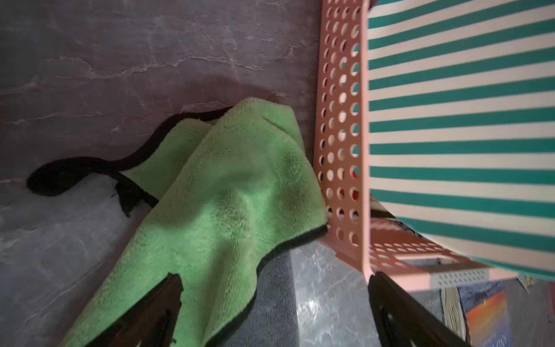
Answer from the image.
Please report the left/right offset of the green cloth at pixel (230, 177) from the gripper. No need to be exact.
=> Left by 34 millimeters
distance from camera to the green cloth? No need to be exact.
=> ~147 millimeters
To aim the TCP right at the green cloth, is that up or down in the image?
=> Up
